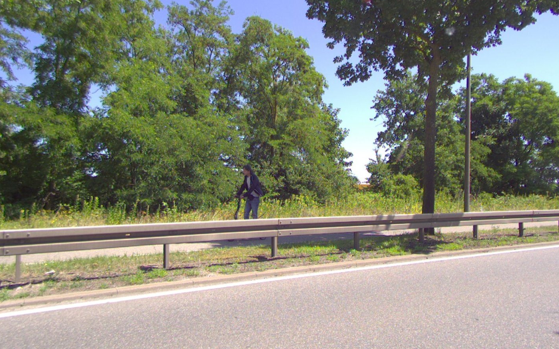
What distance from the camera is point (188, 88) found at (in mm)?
18879

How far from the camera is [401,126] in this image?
29.8 m

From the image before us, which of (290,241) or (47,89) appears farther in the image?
(47,89)

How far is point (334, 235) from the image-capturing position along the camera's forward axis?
33.1ft

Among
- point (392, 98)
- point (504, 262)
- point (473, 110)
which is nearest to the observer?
point (504, 262)

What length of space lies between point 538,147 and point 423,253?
31.1m

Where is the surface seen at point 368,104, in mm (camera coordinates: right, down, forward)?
(7213, -5527, 32114)

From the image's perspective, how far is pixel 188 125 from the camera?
1579 centimetres

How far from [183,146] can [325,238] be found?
8.17m

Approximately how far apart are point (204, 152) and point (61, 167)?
6067 millimetres

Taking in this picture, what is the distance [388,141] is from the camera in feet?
105

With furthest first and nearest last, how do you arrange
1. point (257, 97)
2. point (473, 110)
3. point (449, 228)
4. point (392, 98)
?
point (473, 110) → point (392, 98) → point (257, 97) → point (449, 228)

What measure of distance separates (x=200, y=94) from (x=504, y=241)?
14512 millimetres

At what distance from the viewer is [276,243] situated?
27.4 feet

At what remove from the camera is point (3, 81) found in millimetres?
19708

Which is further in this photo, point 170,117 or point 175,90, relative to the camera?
point 175,90

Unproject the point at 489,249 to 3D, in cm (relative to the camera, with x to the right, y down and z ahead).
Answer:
(453, 157, 865)

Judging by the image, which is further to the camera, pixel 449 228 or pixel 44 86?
pixel 44 86

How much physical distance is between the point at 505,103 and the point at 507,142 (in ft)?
14.8

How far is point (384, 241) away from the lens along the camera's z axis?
8.62 m

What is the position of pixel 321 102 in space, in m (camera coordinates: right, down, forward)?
(3.20, -5.35, 30.27)

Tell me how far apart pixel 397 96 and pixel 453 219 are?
2263cm

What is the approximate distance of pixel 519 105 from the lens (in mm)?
32654
